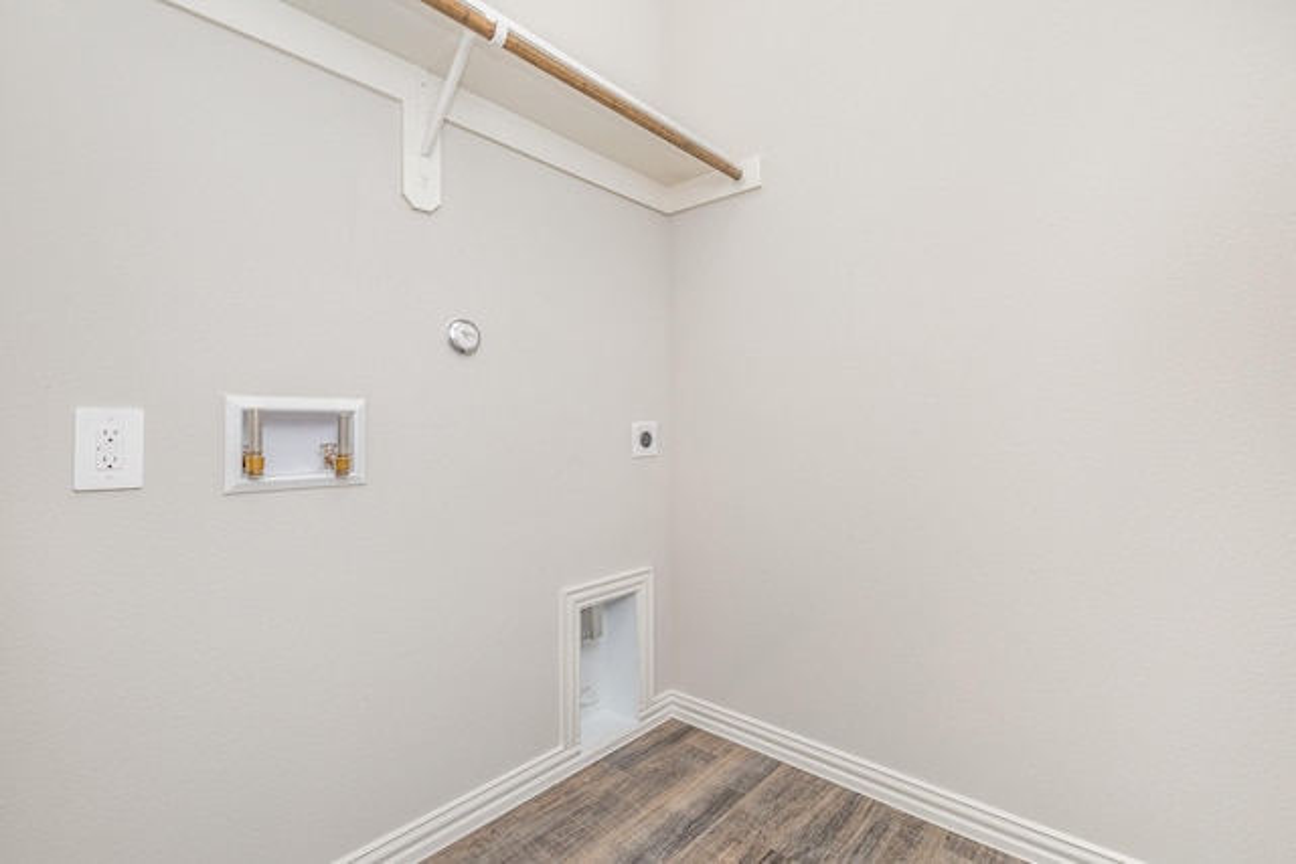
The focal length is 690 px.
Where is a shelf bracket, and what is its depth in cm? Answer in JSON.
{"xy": [446, 94], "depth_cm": 123.7}
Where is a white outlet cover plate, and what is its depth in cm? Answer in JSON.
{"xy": [108, 450], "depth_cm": 98.4}
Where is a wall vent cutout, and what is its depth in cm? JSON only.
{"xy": [606, 658], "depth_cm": 181.8}
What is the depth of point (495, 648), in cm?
141.0
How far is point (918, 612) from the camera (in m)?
1.416
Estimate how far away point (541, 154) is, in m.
1.491
